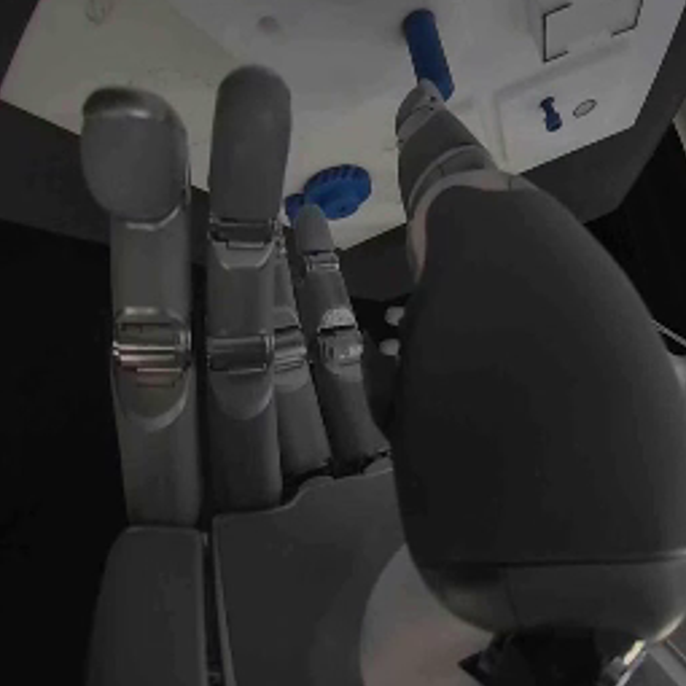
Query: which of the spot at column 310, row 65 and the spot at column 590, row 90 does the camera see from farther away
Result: The spot at column 590, row 90
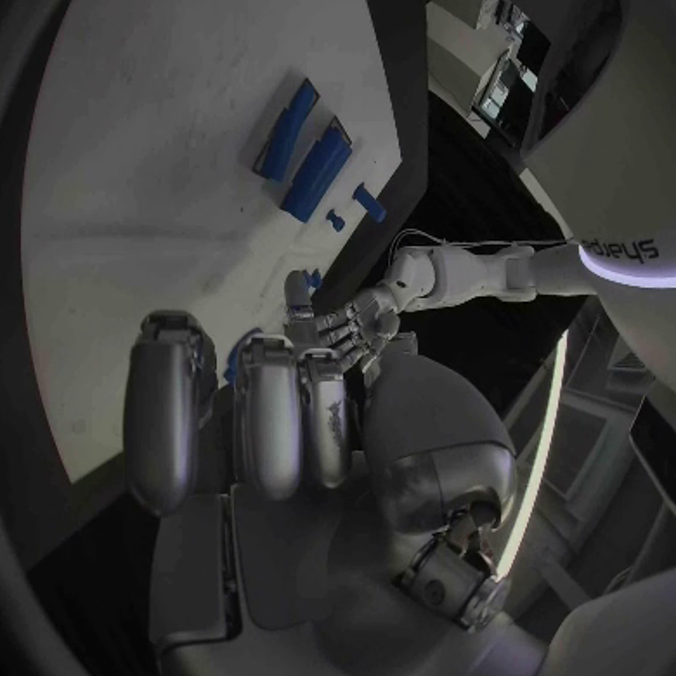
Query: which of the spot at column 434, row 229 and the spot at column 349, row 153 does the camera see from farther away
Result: The spot at column 434, row 229
